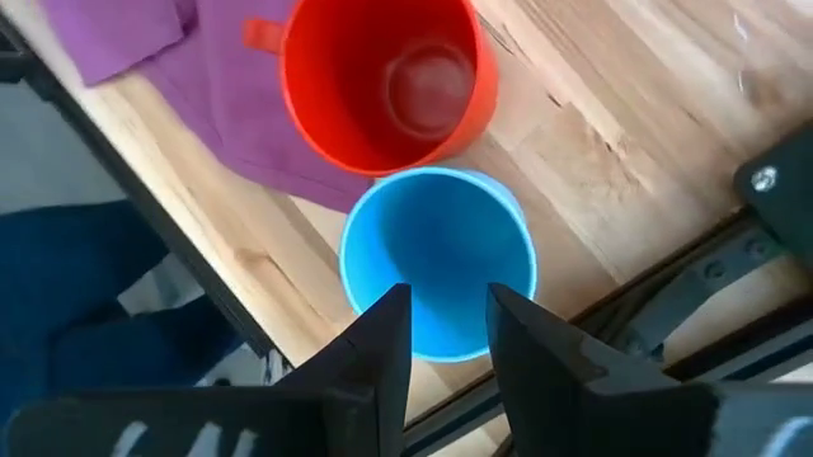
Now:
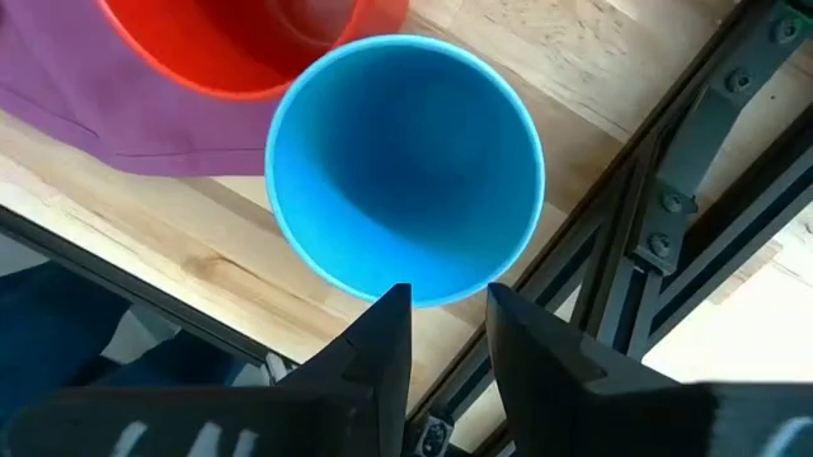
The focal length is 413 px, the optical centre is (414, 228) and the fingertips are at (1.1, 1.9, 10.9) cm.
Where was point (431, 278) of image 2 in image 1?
[430, 335]
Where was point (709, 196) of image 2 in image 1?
[678, 352]
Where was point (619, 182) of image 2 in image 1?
[603, 315]
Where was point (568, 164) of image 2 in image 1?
[567, 286]
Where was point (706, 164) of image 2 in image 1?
[672, 327]
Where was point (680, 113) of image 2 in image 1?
[664, 280]
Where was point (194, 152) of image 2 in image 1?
[284, 172]
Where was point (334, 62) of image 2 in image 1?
[420, 175]
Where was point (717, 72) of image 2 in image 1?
[699, 260]
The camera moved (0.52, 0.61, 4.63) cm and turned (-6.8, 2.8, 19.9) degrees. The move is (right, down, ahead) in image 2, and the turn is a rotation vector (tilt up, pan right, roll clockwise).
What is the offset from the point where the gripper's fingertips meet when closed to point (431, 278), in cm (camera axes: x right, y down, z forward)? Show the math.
Same point in image 1: (430, 335)
Lens distortion: small
Corrected for the turn = (430, 335) rotated by (6.8, -2.8, -19.9) degrees = (436, 277)
Parallax in x = 436 - 431 = 5 px, too small to triangulate
Estimated depth ~ 12.6 cm
Right of the camera = (x - centre x) * depth / focal length = (431 - 414) * 12.6 / 413 = 0.5 cm
Down from the camera = (y - centre y) * depth / focal length = (278 - 228) * 12.6 / 413 = 1.5 cm
Offset = (right, down, depth) - fingertips = (0.5, 1.5, 12.6) - (1.1, 1.9, 10.9) = (-0.6, -0.4, 1.7) cm
Is that point where the fingertips would close? no
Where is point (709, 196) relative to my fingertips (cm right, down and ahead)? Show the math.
Same point in image 1: (678, 352)
Lens distortion: small
Corrected for the turn = (678, 352) rotated by (6.8, -2.8, -19.9) degrees = (664, 210)
Parallax in x = 664 - 709 = -45 px
Pixels from centre = 664 - 414 = 250 px
Depth = (focal length * move right - pixels from centre * move ahead) / parallax = (413 * 0.52 - 250 * 4.63) / (-45) = (214.76 - 1157.5) / (-45) = -942.74 / (-45) = 20.9 cm
Right of the camera ~ 15.1 cm
Down from the camera ~ -1.7 cm
Offset = (right, down, depth) - fingertips = (15.1, -1.7, 20.9) - (1.1, 1.9, 10.9) = (14.0, -3.6, 10.0) cm
Is that point where the fingertips would close? no
